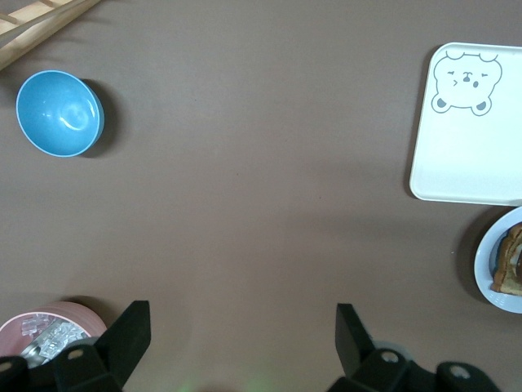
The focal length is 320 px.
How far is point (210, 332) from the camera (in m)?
0.646
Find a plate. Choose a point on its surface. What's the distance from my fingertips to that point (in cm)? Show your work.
Where the fingertips would meet: pixel (243, 319), depth ≈ 16.4 cm
Plate: pixel (466, 161), depth ≈ 56.6 cm
Ahead = object depth - fingertip depth = 56.6 - 16.4 = 40.2 cm
Right of the fingertips ≈ 37.7 cm
Down from the fingertips ≈ -13.1 cm
Total distance = sqrt(ahead^2 + right^2 + down^2) = sqrt(40.2^2 + 37.7^2 + (-13.1)^2) = 56.6 cm
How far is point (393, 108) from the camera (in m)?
0.549
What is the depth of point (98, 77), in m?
0.541
